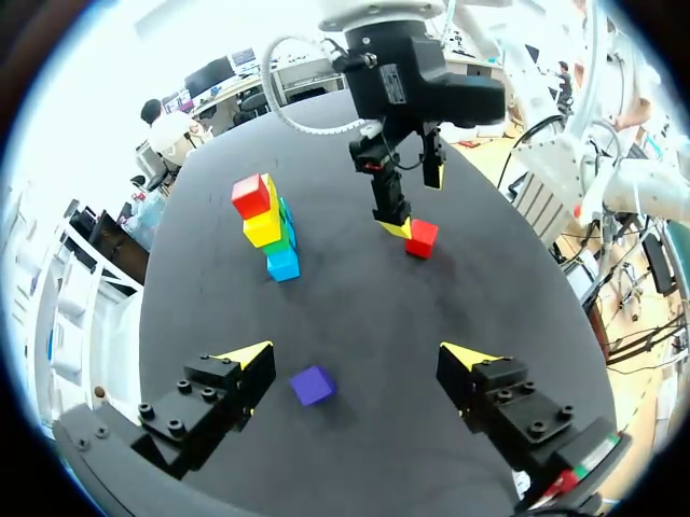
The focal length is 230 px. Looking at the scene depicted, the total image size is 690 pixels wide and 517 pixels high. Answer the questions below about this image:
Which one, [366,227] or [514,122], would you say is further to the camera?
[514,122]

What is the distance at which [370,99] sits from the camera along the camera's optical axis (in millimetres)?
133

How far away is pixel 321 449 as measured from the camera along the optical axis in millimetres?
168

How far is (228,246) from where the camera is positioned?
0.32 meters

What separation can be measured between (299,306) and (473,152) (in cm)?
195.2

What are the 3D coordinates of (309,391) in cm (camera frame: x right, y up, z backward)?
(-4.0, -11.4, -17.7)

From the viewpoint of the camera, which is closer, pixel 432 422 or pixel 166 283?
pixel 432 422

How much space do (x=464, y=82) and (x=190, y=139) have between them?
2.17m

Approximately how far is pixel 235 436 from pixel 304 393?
0.400 feet

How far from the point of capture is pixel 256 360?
94mm

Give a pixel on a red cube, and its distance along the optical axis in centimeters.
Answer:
[250, 196], 19.1 centimeters

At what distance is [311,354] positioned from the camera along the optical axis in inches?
8.77

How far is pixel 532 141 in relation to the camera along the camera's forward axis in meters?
0.40

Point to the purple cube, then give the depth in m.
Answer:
(314,383), 0.181 m

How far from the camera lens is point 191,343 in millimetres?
240

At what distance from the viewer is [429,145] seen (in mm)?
217

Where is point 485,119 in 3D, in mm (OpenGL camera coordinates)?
(79, 88, -100)

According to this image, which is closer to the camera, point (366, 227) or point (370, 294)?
point (370, 294)

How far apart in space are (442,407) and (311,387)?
12.8 cm
